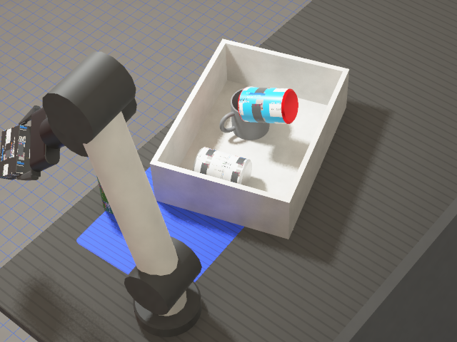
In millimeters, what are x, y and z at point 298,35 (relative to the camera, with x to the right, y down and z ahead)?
(173, -335, 2370)

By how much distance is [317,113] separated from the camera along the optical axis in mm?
2191

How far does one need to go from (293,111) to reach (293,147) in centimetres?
13.4

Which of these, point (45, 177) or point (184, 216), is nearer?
point (184, 216)

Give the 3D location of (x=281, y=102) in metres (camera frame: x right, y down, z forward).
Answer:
(0.109, -0.140, 1.973)

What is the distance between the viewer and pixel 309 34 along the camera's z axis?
237.1 cm

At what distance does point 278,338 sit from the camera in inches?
71.56

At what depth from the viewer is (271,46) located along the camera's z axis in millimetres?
2347

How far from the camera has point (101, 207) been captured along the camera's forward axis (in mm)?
2039

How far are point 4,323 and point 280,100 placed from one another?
1337mm

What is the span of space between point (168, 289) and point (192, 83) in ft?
6.139

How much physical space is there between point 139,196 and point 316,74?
69.2 cm

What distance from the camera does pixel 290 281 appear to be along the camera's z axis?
190.1cm

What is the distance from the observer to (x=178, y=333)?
1820 mm

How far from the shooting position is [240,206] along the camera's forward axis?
6.387ft

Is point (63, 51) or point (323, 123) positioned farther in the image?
point (63, 51)

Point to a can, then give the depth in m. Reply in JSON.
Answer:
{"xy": [223, 166], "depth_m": 2.005}

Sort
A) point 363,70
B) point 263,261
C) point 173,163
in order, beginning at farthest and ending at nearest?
1. point 363,70
2. point 173,163
3. point 263,261
